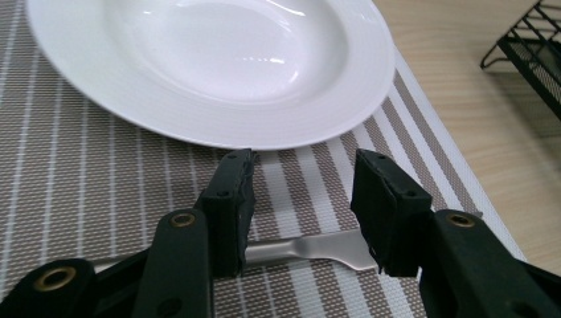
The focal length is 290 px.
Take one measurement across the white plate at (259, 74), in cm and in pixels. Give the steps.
Actual size ≈ 17.1 cm
Edge pixels: (64, 74), (392, 74)
Size in pixels = 392 - 64 = 328 px
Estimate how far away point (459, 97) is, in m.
0.24
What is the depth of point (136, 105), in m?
0.12
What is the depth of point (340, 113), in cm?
15.4
